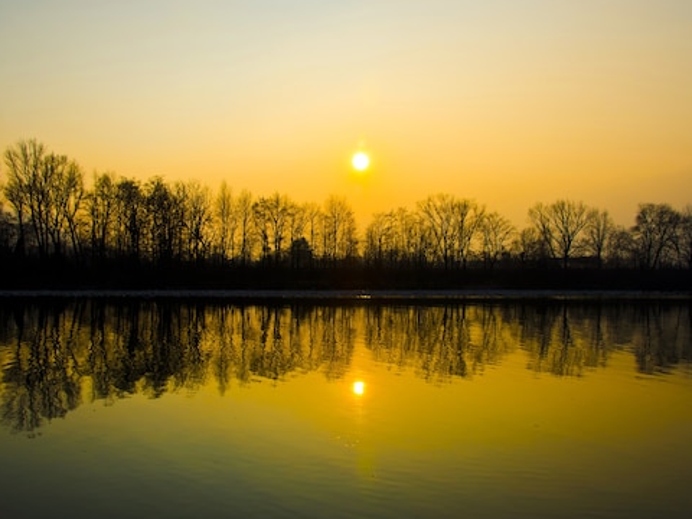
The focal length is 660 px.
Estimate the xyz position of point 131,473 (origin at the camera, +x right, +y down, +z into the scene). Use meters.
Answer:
(-3.16, 3.17, 9.81)

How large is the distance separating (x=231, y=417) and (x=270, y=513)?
5.29 meters

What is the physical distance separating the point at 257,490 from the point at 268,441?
2529 mm

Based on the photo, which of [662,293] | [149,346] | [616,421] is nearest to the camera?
[616,421]

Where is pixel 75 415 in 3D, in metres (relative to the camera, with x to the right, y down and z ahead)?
(-5.43, 3.15, 13.36)

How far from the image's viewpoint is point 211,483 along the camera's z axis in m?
9.35

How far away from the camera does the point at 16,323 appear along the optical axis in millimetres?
31650

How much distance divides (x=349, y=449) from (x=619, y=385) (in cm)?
971

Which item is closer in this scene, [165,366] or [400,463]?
[400,463]

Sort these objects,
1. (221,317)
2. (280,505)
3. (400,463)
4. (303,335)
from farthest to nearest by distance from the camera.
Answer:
(221,317) > (303,335) > (400,463) > (280,505)

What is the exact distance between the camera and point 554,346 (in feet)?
84.5

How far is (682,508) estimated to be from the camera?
876 cm

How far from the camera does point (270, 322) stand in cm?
3485

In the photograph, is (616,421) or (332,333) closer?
(616,421)

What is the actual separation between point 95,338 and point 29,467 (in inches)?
668

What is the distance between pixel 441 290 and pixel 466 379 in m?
58.5

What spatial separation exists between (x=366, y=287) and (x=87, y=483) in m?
67.1

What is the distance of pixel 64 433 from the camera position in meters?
12.1

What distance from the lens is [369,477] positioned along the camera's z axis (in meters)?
9.64

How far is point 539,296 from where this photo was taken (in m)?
71.4

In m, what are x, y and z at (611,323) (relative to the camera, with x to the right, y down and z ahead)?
(14.77, 3.58, 36.70)

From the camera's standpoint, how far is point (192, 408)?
46.0 feet
